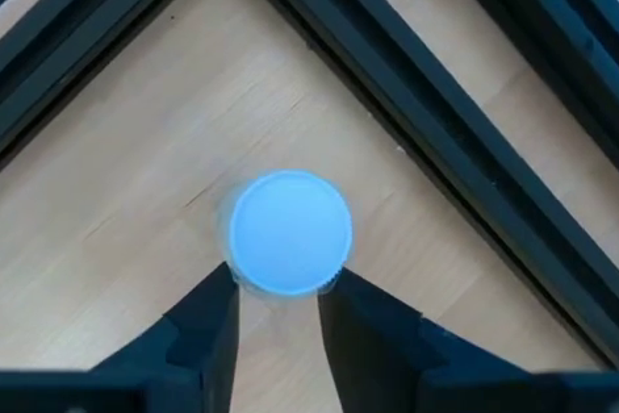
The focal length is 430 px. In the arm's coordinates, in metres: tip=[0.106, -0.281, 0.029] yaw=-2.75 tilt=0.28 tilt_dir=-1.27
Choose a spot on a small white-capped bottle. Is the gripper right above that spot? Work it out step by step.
Small white-capped bottle: pixel (289, 232)
Spot straight below the gripper: (288, 277)
Offset right in the picture ≈ -0.003 m
Offset up in the picture ≈ 0.015 m
Picture right, in the arm's axes = (cos(yaw), sin(yaw)) = (cos(-2.75), sin(-2.75)) = (-0.924, -0.382)
Picture up, in the arm's axes = (-sin(yaw), cos(yaw)) = (0.382, -0.924)
Move = offset right × picture right + offset up × picture up = -0.003 × (-0.924, -0.382) + 0.015 × (0.382, -0.924) = (0.009, -0.013) m
Target = tip + move = (0.106, -0.281) + (0.009, -0.013) = (0.115, -0.294) m
Distance to move = √(0.009² + (-0.013)²) = 0.016 m
Lined up (within 0.02 m)? 0.016 < 0.02, so yes
